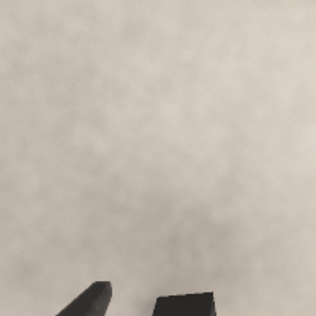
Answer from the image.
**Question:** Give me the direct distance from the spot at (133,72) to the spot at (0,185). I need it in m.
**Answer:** Just about 0.09 metres.

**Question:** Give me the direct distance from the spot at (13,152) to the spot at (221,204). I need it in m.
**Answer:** Just about 0.11 metres.

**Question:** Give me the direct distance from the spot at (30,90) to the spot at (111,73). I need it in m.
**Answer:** Just about 0.04 metres.

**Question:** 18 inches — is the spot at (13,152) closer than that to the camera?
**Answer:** yep

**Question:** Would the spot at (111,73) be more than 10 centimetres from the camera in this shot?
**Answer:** yep

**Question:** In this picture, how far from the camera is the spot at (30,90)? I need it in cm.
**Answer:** Roughly 22 centimetres from the viewpoint.

